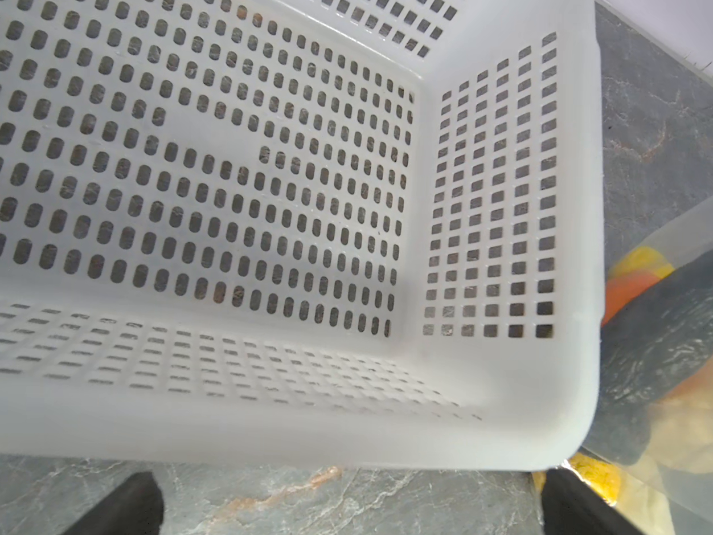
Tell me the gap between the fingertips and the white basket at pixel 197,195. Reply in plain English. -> The white basket at pixel 197,195 lies roughly 170mm from the fingertips.
